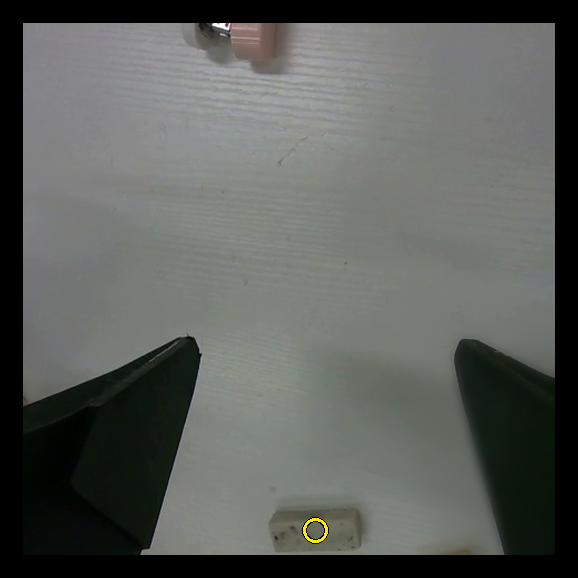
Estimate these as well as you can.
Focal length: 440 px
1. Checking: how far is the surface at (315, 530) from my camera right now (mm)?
Maybe 253 mm.
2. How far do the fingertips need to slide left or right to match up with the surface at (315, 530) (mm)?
5 mm to the left to line up with the surface at (315, 530).
